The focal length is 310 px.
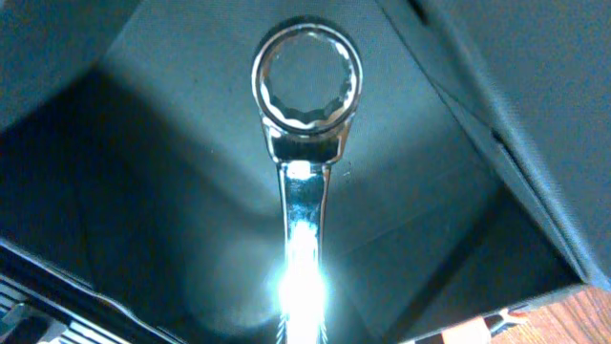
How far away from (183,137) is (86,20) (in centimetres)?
7.7

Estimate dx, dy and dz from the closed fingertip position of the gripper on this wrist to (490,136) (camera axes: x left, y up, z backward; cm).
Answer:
(-6.3, 4.6, -0.8)

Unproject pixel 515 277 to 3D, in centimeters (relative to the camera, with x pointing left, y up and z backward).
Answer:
(-9.3, -4.7, -13.5)

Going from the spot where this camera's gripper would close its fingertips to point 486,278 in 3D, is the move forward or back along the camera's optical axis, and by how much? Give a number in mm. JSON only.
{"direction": "forward", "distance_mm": 49}

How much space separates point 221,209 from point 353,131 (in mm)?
106

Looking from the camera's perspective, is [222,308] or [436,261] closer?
[436,261]

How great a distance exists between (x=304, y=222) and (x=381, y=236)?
145 millimetres

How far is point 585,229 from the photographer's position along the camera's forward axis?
10.4 cm

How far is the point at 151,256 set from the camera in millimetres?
180

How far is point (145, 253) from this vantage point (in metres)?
0.178

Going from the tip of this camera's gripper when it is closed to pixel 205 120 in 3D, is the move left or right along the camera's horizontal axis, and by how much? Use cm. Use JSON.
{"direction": "left", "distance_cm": 5.6}

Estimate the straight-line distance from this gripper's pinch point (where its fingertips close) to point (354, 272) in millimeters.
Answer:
127

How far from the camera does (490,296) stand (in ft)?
0.450

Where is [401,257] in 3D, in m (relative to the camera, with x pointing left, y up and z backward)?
(-0.061, -0.053, -0.191)

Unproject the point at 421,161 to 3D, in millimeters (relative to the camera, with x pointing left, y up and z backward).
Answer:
(-70, 5, -182)

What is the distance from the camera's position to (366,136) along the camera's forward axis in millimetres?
177

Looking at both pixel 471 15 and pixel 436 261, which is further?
pixel 436 261

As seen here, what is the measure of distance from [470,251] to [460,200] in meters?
0.039

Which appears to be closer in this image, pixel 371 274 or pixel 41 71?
pixel 41 71

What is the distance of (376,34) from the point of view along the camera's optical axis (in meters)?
0.148

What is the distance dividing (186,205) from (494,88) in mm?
193

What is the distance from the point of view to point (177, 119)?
18.2cm

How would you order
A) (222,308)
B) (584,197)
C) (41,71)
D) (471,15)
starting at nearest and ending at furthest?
(471,15) < (584,197) < (41,71) < (222,308)

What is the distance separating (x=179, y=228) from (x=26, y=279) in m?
0.177

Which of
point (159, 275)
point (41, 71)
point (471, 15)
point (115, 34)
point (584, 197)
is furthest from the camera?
point (159, 275)

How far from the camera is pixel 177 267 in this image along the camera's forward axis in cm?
19.1

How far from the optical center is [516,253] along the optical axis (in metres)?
0.142
